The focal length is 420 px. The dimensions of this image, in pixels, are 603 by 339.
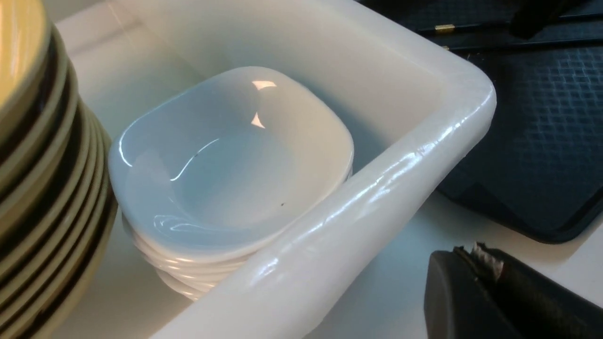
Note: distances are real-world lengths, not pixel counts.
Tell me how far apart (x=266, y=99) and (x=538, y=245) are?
222 mm

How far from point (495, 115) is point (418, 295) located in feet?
0.632

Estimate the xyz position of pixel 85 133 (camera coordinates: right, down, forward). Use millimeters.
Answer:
(-116, -22, 228)

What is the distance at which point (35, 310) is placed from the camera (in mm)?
195

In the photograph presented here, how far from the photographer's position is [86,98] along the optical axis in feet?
1.428

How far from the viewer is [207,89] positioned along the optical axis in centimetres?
27.6

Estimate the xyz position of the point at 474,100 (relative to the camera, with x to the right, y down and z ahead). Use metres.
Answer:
(0.082, -0.035, 0.204)

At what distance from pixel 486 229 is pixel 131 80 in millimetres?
369

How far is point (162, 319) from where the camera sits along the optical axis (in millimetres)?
294

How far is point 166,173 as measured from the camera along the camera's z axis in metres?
0.247

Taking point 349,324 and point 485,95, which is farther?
point 349,324

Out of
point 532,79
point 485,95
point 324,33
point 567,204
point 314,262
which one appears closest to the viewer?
point 314,262

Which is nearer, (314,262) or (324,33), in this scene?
(314,262)

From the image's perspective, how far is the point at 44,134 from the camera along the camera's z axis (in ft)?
0.620

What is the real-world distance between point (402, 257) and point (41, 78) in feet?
0.813

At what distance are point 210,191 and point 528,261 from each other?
227 mm

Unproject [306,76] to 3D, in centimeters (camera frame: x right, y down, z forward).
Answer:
(0.2, -6.9, 29.9)

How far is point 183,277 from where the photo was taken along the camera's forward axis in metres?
0.223

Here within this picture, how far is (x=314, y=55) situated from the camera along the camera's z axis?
11.05 inches

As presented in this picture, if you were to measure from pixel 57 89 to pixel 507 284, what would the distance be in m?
0.198

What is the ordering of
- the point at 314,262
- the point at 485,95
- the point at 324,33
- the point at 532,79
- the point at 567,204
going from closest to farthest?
the point at 314,262
the point at 485,95
the point at 324,33
the point at 567,204
the point at 532,79

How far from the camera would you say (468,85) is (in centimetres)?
20.9

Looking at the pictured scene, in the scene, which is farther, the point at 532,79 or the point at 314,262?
the point at 532,79
